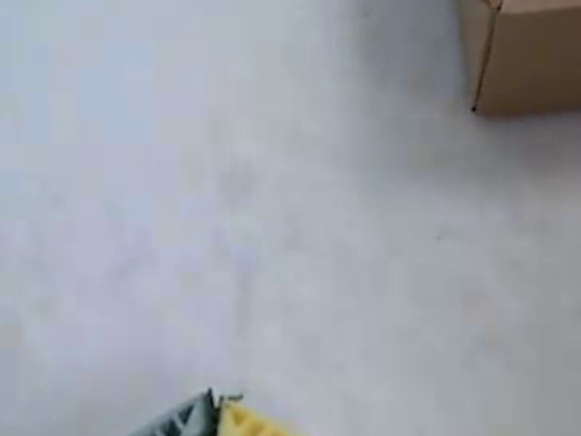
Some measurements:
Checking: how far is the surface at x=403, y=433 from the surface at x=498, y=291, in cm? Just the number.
4.1
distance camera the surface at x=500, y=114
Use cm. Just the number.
19.5
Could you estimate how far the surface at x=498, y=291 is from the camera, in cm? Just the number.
17.3
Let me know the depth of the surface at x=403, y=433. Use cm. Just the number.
16.0
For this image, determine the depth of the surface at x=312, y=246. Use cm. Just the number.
18.3
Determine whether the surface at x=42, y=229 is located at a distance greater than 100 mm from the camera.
Yes.
